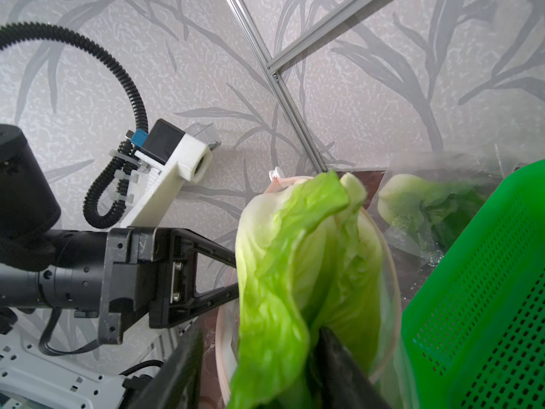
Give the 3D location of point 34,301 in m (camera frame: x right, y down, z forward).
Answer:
(-0.169, 0.064, 0.150)

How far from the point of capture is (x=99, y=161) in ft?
1.838

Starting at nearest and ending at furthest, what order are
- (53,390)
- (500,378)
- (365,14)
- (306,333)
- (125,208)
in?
(306,333)
(125,208)
(500,378)
(53,390)
(365,14)

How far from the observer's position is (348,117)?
70.2 cm

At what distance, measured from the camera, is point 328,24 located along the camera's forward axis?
1.767 ft

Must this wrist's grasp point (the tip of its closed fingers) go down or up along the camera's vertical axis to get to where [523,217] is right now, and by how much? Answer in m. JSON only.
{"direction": "up", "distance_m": 0.035}

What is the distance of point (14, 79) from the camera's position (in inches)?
18.21

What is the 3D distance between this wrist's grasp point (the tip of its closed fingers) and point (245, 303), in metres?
0.024

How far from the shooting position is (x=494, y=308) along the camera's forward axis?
1.033 ft

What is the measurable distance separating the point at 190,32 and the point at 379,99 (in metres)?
0.547

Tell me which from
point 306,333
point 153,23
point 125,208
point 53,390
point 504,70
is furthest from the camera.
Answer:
point 153,23

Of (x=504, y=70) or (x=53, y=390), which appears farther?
(x=504, y=70)

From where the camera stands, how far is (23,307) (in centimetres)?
15.3

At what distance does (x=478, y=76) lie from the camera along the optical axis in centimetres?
45.5

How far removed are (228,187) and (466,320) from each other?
62.0cm

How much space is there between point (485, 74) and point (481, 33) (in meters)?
0.067

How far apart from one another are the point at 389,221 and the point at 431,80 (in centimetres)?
29.1

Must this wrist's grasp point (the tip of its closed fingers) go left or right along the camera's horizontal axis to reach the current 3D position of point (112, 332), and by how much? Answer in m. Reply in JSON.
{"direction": "left", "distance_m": 0.088}

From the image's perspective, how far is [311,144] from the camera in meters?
0.870

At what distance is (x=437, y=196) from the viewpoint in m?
0.386

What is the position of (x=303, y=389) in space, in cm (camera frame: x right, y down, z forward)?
(0.9, 5.2, 7.0)

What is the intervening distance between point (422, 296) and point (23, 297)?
0.378m

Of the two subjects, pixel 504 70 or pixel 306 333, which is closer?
pixel 306 333

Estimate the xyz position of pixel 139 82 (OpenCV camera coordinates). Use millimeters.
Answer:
(-355, -303, 589)

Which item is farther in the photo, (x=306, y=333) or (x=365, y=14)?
(x=365, y=14)

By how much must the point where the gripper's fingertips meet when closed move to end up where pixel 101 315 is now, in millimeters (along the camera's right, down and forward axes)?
(-94, 9, 33)

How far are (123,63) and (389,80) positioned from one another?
0.657 m
